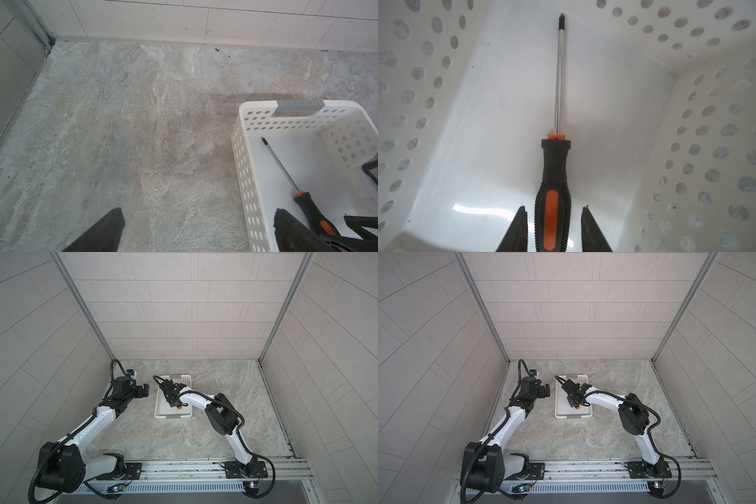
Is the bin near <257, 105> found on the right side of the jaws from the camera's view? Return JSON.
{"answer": true}
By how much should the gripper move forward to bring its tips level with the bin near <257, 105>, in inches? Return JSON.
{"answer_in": 5.9}
